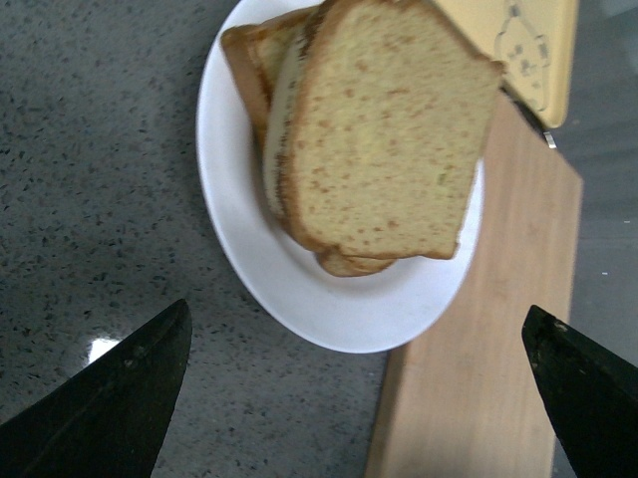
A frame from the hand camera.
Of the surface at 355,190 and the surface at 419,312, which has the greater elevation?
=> the surface at 355,190
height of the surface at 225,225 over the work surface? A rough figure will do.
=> roughly 32 mm
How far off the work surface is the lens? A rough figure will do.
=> roughly 177 mm
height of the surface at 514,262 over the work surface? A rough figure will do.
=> roughly 16 mm
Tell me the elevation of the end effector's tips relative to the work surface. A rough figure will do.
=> roughly 102 mm
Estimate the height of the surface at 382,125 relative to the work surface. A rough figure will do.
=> roughly 69 mm
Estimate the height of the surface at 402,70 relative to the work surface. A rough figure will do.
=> roughly 76 mm
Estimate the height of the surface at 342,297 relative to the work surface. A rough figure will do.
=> roughly 20 mm
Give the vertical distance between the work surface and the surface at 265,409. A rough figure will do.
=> roughly 0 mm
